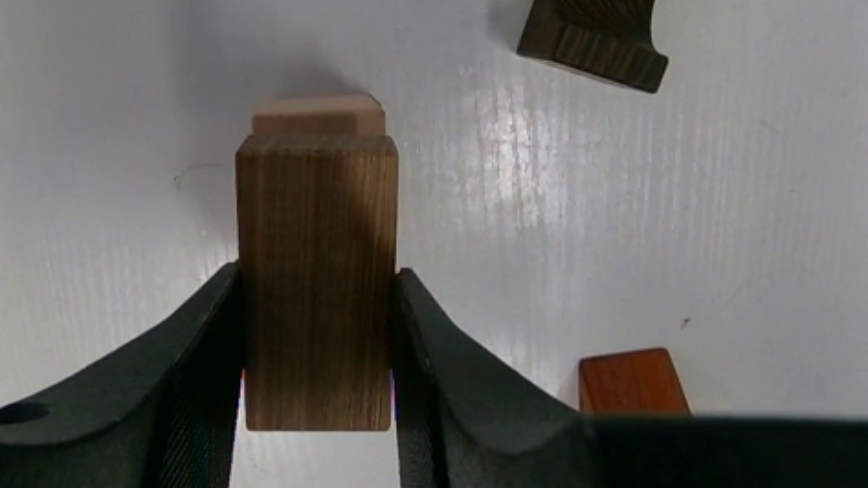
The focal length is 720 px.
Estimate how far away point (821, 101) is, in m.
0.212
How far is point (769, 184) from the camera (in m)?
0.217
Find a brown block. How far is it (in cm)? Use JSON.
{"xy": [316, 197], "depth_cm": 13.2}
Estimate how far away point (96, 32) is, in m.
0.192
